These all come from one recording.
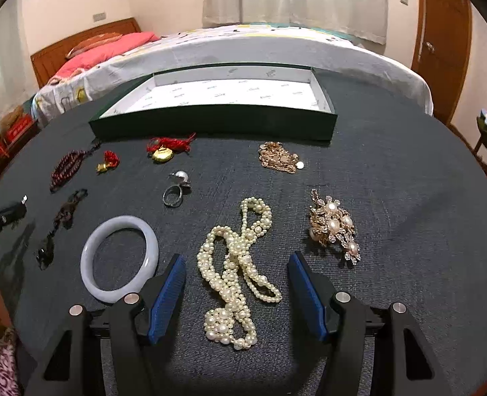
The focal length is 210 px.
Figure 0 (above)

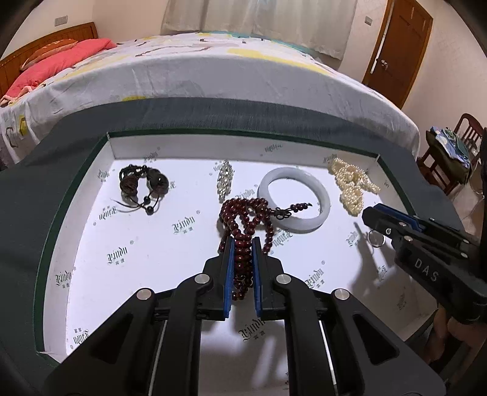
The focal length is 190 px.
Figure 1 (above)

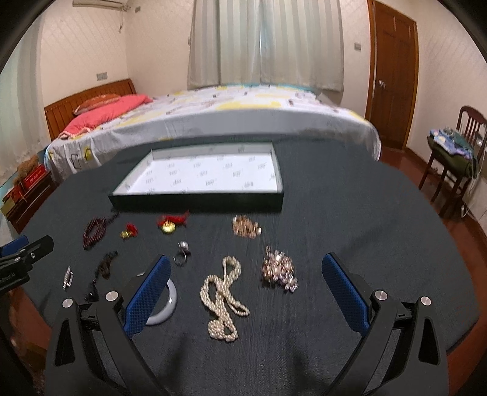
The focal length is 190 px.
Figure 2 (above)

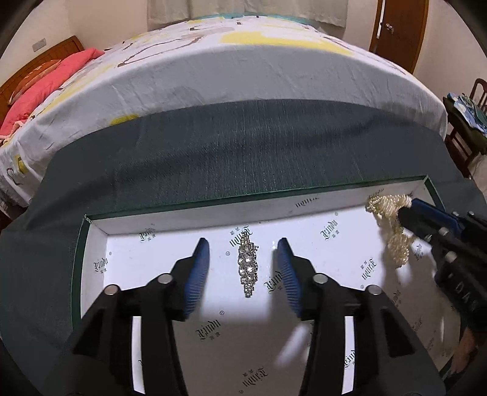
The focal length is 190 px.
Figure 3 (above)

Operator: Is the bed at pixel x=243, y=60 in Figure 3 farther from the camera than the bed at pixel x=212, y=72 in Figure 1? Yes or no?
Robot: No.
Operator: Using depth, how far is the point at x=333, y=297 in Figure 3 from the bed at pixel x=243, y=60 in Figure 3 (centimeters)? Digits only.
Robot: 31.0
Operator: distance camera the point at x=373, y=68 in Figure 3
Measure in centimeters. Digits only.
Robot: 22.5
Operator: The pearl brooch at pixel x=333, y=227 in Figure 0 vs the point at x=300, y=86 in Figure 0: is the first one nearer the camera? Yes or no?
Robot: Yes.
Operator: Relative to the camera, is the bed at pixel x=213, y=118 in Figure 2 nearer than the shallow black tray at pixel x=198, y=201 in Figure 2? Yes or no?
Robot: No.
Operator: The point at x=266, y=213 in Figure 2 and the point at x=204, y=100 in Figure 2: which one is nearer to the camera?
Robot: point at x=266, y=213 in Figure 2
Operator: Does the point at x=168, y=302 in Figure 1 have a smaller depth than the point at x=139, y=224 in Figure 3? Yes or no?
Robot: Yes.
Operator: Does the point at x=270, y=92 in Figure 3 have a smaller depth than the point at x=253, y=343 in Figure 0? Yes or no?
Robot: No.
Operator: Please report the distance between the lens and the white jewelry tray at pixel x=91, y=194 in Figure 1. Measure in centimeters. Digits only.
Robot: 12.9
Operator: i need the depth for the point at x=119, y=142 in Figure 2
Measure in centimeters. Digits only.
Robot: 69.2
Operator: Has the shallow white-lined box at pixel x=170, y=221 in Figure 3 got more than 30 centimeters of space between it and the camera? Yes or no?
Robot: No.
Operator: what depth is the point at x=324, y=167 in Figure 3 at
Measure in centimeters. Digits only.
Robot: 19.2
